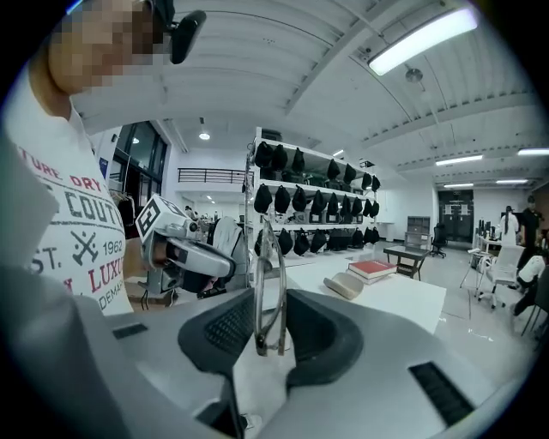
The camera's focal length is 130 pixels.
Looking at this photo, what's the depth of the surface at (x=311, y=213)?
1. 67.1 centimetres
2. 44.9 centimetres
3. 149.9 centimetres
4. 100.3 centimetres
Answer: 3
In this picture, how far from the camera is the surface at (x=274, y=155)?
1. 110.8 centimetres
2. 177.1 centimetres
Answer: 1
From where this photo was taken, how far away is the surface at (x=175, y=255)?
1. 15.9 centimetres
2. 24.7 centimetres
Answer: 1
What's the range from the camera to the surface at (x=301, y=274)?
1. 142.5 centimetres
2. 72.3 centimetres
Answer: 2
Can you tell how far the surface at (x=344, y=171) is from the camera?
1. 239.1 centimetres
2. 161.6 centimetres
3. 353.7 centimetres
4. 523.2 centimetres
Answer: 2
